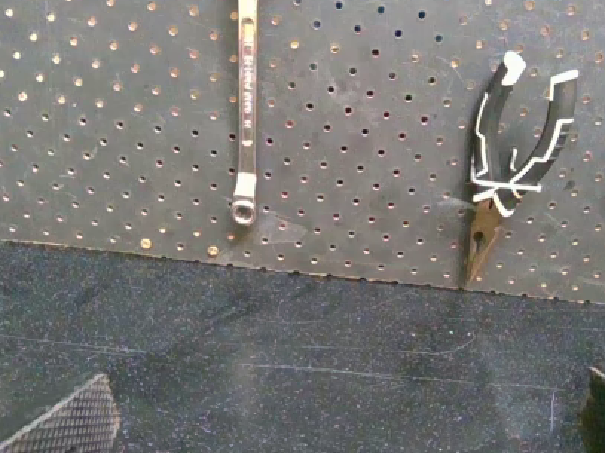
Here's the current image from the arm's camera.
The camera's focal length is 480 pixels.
<question>how far away is point (x=468, y=6) from the camera in this shot</question>
<answer>approximately 28.9 centimetres</answer>
<question>In the actual world, point (x=330, y=435) is how far from point (x=150, y=14)?</question>
<answer>approximately 27.6 centimetres</answer>
<question>Kindly provide the distance between point (x=318, y=225) and point (x=468, y=6).</question>
<answer>approximately 17.9 centimetres</answer>
<question>Measure the straight-line distance from point (x=550, y=427) to point (x=574, y=236).</question>
<answer>approximately 14.7 centimetres</answer>
<question>For point (x=150, y=14) and point (x=318, y=225), whose distance to the camera is larger?</question>
<answer>point (x=318, y=225)</answer>
<question>Which one is less deep in the scene, point (x=271, y=233) or point (x=330, y=435)?</question>
<answer>point (x=330, y=435)</answer>
<question>Relative to the camera, is point (x=550, y=427) nearer than point (x=574, y=236)? Yes or no?</question>
<answer>yes</answer>
